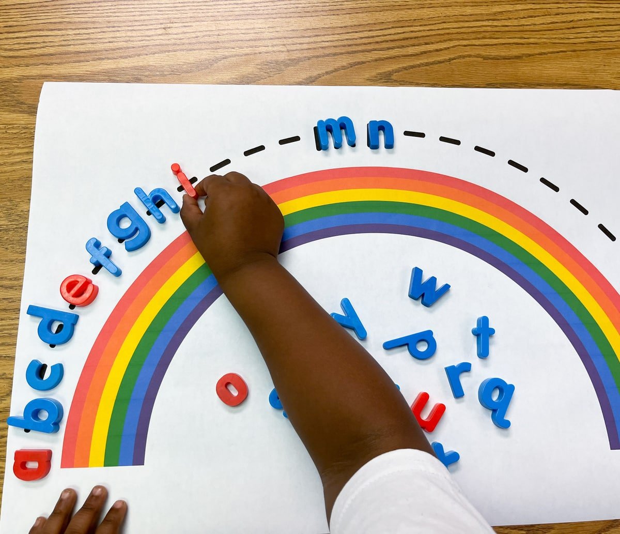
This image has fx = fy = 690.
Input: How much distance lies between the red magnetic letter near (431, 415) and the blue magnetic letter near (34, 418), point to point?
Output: ~9.8 inches
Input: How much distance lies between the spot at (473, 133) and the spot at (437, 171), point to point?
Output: ~1.5 inches
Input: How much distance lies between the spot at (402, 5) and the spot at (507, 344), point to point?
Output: ~9.9 inches
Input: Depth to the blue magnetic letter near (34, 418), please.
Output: Somewhere near 16.9 inches.
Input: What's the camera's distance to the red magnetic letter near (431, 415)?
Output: Roughly 17.5 inches from the viewpoint.
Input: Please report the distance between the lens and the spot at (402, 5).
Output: It's 19.5 inches away.
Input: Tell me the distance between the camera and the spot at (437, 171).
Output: That's 19.0 inches.
